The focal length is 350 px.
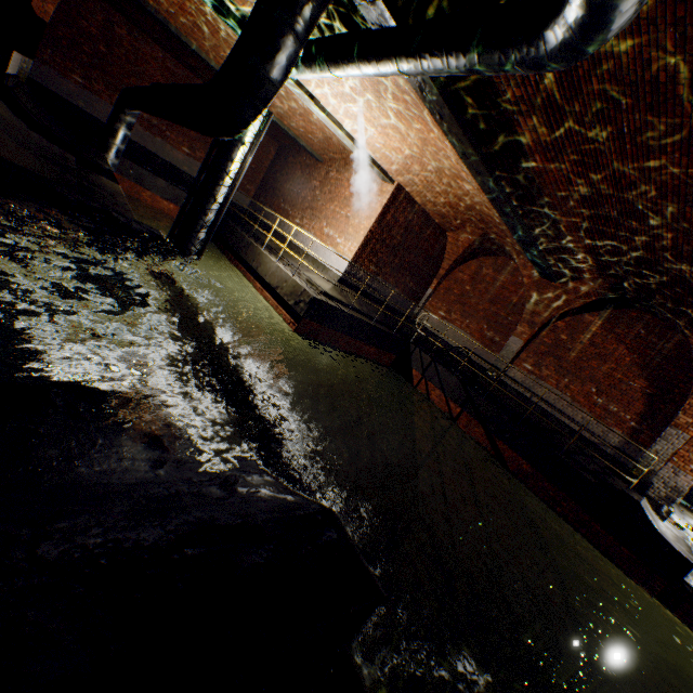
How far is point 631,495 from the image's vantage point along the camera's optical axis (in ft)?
26.8

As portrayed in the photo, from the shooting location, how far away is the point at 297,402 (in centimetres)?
1156

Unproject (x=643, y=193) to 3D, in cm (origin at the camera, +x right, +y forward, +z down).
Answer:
(487, 568, -251)

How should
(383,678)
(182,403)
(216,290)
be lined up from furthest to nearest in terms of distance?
(216,290), (383,678), (182,403)

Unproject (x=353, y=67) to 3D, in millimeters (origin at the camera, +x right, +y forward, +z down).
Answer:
(120, 5898, -4746)

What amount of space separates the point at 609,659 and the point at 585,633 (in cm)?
60

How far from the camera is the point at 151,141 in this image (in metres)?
15.6

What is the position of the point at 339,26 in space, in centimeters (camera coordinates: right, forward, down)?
(-13, 636, -588)

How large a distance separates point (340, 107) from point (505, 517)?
39.5ft

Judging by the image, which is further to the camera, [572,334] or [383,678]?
[572,334]

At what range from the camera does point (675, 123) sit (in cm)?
418

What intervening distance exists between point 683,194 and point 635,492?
7721mm

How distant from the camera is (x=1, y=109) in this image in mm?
5602

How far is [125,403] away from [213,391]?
992 cm

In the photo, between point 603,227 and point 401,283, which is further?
point 401,283

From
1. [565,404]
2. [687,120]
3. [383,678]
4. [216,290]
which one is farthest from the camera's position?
[216,290]

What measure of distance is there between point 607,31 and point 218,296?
13.2m

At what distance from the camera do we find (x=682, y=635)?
7.19 meters

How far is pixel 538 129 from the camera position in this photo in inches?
221

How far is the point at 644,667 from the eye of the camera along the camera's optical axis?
743 cm

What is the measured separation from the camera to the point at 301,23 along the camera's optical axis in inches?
145

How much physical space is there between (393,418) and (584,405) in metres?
6.14
